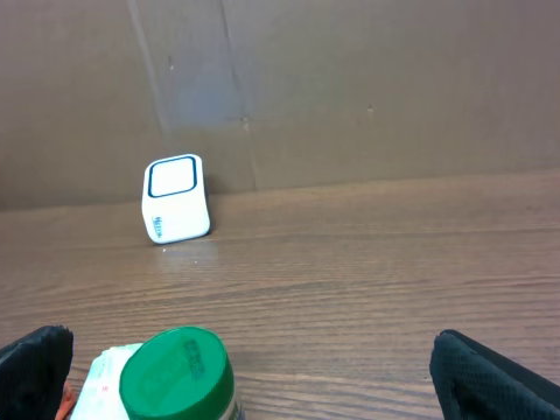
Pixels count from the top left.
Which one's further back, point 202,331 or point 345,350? point 345,350
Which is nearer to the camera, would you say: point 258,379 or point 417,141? point 258,379
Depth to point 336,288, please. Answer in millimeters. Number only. 397
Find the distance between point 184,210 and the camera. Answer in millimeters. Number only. 514
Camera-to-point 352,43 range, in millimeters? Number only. 536
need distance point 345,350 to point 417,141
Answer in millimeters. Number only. 375
